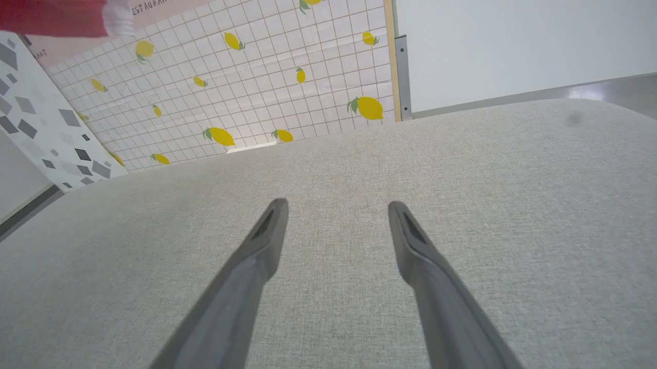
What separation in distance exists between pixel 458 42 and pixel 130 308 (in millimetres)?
1076

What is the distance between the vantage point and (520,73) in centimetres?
89.5

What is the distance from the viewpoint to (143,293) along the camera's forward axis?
227 mm

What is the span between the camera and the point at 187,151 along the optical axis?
3.493ft

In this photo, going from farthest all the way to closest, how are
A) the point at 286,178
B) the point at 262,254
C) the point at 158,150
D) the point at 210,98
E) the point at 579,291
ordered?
1. the point at 158,150
2. the point at 210,98
3. the point at 286,178
4. the point at 579,291
5. the point at 262,254

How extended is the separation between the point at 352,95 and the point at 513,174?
671mm

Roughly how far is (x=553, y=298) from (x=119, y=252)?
1.307 ft

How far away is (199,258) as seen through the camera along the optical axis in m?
0.24

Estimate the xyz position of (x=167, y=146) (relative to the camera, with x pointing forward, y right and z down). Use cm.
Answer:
(106.0, -68.2, -15.4)

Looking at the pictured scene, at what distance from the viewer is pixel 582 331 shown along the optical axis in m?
0.13

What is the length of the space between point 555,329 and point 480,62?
100.1cm

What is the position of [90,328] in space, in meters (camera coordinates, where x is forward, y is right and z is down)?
(0.213, -0.210, 0.128)

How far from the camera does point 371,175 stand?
0.926 ft

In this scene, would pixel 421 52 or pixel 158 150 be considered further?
pixel 158 150

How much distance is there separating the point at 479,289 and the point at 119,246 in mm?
370

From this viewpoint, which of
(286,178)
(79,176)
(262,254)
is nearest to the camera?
(262,254)

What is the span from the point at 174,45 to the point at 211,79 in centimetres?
14.5

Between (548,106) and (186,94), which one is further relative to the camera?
(186,94)

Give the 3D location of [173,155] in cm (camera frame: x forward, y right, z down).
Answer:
(108.5, -67.0, -12.2)

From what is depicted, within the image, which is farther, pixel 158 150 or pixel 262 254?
pixel 158 150

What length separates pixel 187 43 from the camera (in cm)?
79.7

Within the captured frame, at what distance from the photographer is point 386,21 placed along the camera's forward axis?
2.308ft

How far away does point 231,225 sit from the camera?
27.0cm
